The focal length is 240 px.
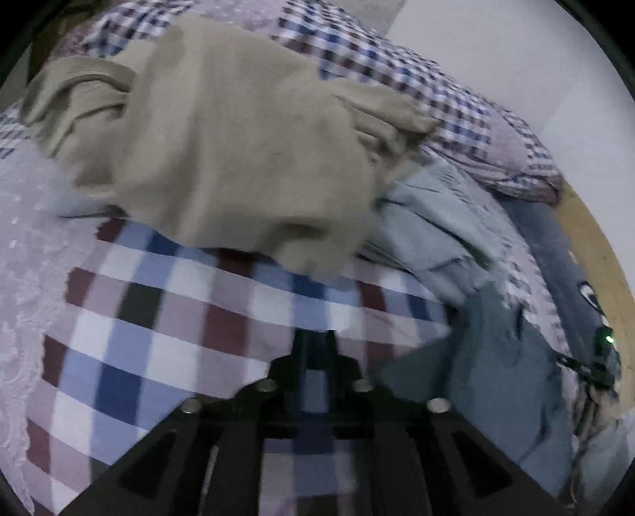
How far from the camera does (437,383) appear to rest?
0.440 ft

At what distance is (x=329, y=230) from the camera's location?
0.10 meters

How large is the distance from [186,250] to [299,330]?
3.21 inches

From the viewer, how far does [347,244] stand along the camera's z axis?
10.7 centimetres

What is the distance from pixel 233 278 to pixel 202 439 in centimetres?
9.5

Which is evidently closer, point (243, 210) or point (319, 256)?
point (243, 210)

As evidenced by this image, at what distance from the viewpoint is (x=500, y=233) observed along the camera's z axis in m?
0.46

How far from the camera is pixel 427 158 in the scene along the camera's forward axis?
25.5 centimetres

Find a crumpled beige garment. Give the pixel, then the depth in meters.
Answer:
(237,139), 0.080 meters

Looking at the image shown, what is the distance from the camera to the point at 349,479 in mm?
88

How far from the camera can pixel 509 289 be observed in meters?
0.31

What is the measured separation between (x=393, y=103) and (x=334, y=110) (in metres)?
0.12

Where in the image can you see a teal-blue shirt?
(495, 357)

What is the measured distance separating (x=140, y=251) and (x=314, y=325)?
116 millimetres

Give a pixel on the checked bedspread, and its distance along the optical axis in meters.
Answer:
[158,317], 0.104 meters

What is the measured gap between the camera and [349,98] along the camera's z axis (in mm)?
125

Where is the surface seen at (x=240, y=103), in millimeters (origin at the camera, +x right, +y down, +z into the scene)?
(-28, -67, 75)

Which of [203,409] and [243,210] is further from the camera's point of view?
[243,210]

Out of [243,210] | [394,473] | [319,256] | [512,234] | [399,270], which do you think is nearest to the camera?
[394,473]

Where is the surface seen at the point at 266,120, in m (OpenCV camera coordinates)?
(-0.018, -0.059, 0.079)
